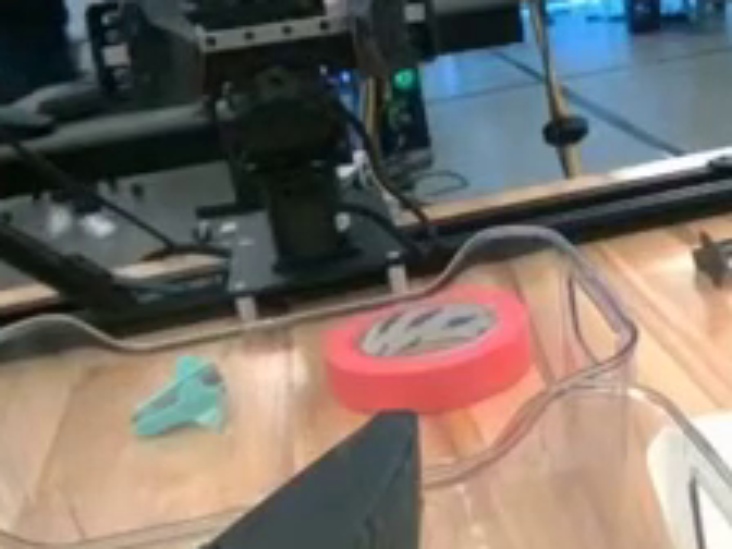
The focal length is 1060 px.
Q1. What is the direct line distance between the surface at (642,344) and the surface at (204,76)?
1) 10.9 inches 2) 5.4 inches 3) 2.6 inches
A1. 1

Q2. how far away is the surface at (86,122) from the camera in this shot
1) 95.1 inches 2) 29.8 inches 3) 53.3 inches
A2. 3

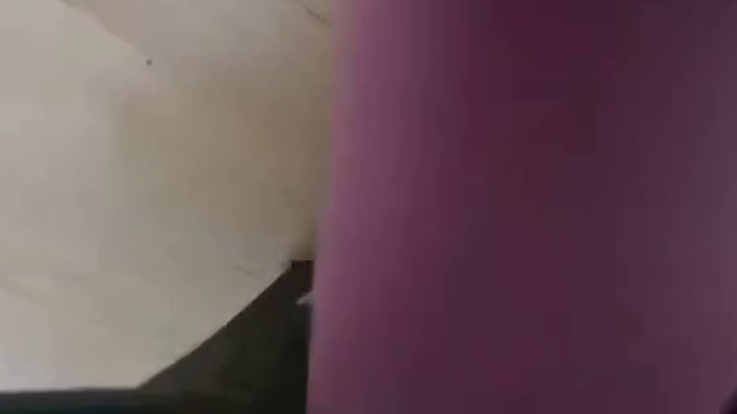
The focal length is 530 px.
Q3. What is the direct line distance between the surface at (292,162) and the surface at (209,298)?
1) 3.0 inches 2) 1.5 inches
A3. 2

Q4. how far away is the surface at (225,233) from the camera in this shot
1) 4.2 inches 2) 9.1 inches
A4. 1

